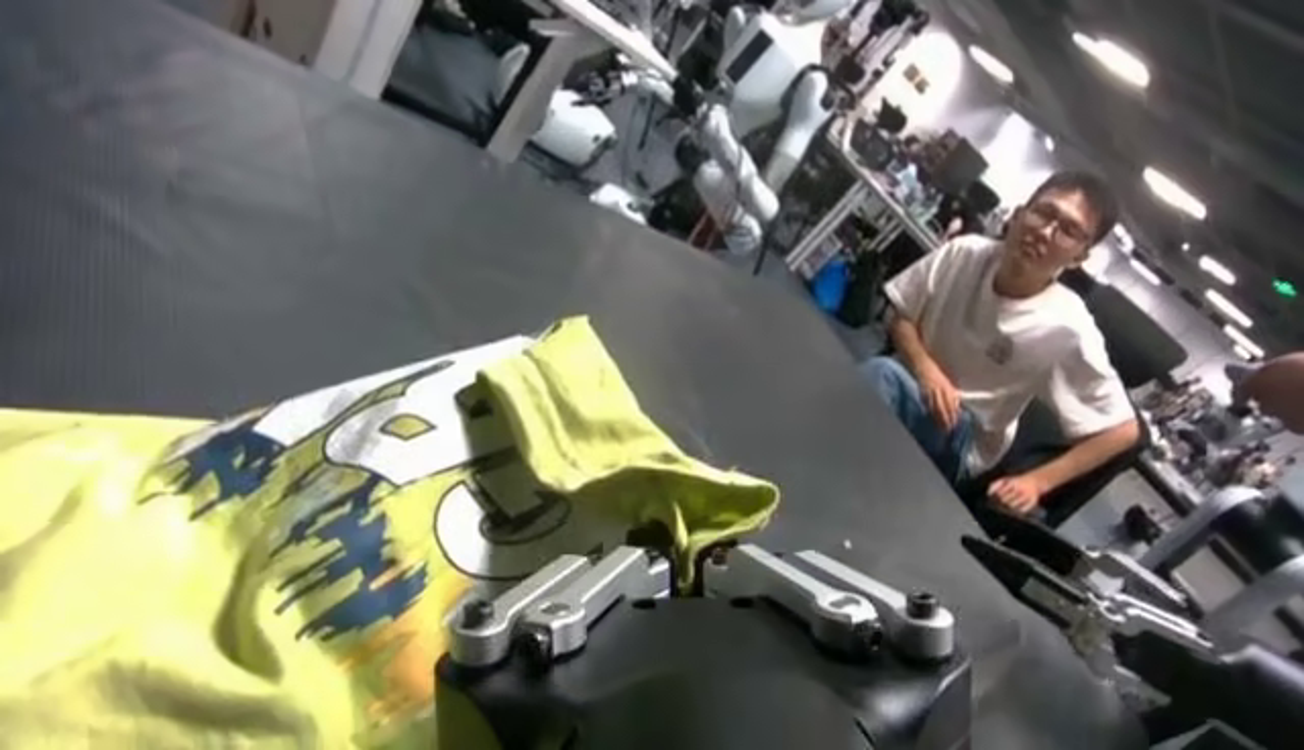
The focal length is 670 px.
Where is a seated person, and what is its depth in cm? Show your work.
Location: (999, 329)
Edges: (960, 237), (1102, 466)
Size in the image = √((1102 - 960)² + (466 - 237)²) = 269 px
Real size ≈ 64.1 cm
Distance from the camera = focal length × real size / size in the image = 670 × 64.1 / 269 = 159.7 cm
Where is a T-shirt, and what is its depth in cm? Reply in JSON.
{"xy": [227, 553], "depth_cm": 20.3}
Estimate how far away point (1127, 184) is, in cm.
492.0
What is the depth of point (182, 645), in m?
0.177
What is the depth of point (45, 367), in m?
0.227
